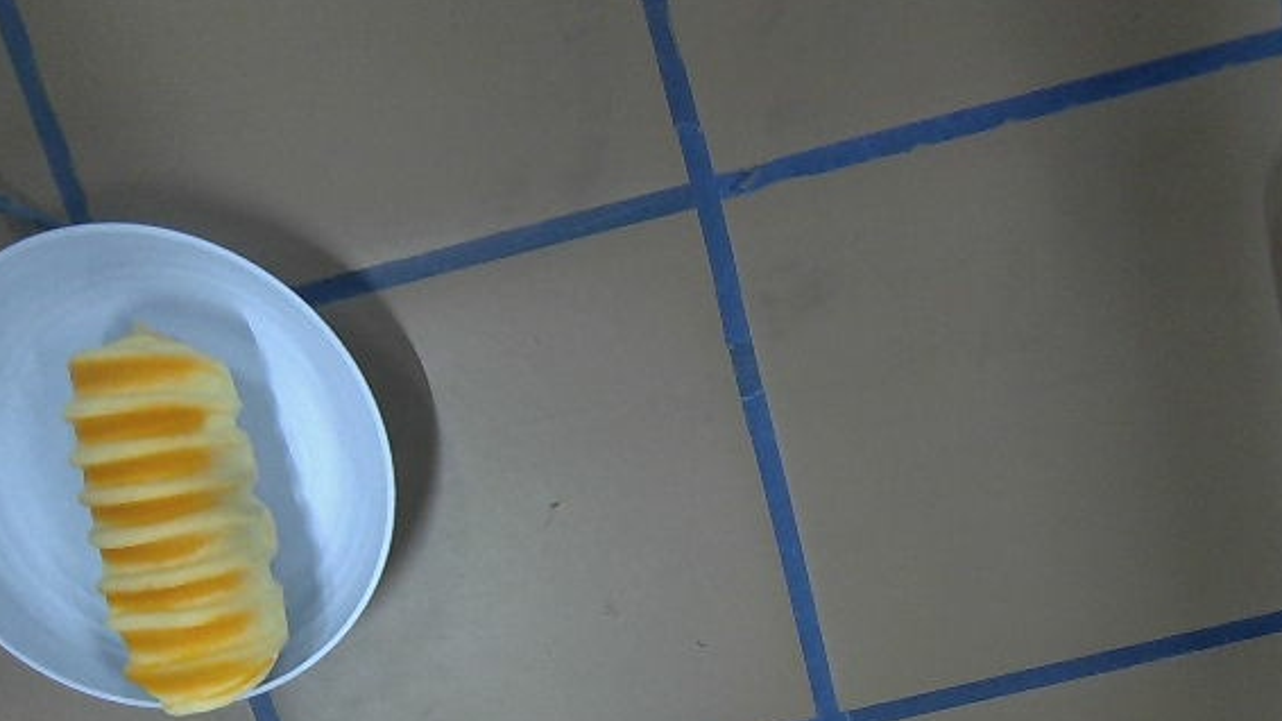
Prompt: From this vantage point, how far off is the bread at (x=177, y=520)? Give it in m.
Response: 0.404

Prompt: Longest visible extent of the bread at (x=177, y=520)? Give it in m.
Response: 0.154

